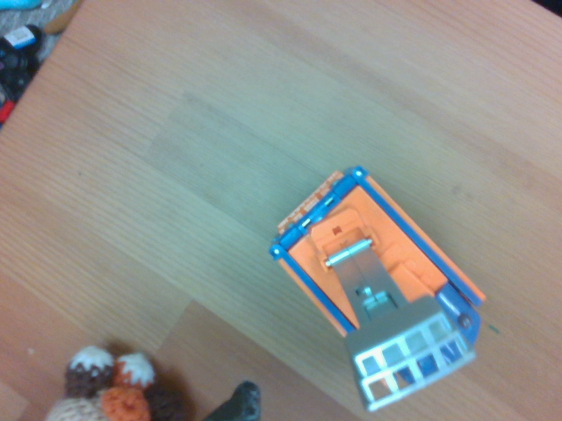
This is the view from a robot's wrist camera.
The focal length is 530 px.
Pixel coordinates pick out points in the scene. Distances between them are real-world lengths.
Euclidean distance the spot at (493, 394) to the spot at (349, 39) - 19 cm
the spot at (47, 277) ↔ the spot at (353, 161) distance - 17 cm
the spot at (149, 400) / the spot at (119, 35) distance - 19 cm
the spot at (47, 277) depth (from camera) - 28 cm
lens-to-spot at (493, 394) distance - 26 cm
